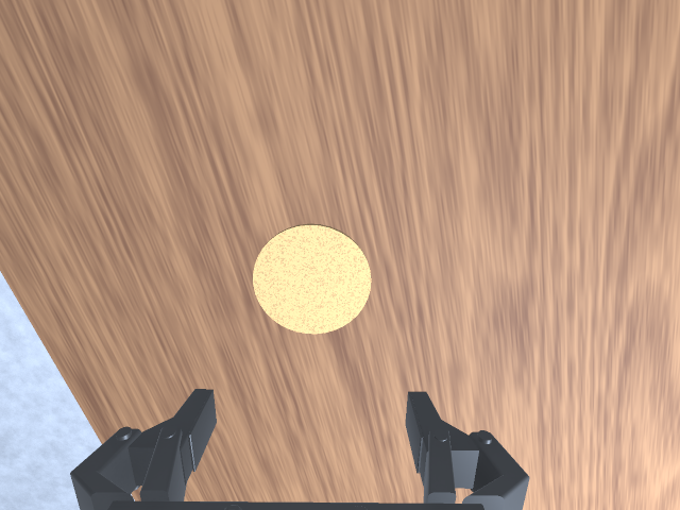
the point at (x=261, y=278) depth (from camera): 26.3cm
sensor-to-point at (x=222, y=483) distance: 33.5cm
which farther the point at (x=429, y=366) vs the point at (x=372, y=156): The point at (x=429, y=366)
the coaster at pixel (x=311, y=278) z-depth: 26.4cm
